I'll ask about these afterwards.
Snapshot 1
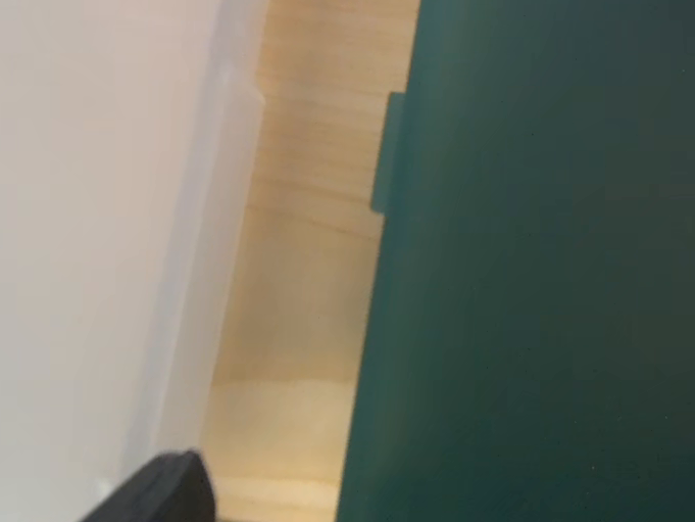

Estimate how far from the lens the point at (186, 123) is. Roughly 0.120 m.
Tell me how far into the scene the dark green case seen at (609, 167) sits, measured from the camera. Roughly 0.102 m.
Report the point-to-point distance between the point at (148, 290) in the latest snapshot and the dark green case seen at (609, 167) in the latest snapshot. Roughly 0.075 m.
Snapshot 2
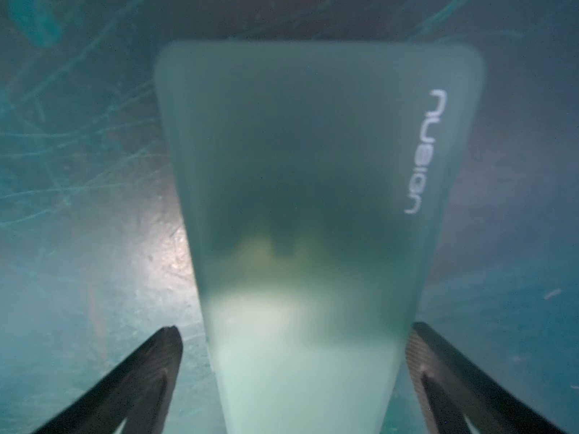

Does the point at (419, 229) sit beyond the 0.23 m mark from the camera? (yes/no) No.
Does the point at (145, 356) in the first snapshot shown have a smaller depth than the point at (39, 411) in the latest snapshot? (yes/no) Yes.
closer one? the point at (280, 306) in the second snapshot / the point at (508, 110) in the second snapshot The point at (508, 110) in the second snapshot.
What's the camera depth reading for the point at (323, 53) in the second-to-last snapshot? Roughly 0.149 m.
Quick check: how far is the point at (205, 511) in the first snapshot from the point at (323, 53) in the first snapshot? Roughly 0.082 m.
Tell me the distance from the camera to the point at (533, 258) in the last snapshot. Roughly 0.102 m.
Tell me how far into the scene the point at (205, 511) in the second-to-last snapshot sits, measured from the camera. Roughly 0.117 m.
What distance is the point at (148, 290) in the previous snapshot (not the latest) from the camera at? Roughly 0.120 m.
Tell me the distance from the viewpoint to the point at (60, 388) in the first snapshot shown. Roughly 0.122 m.
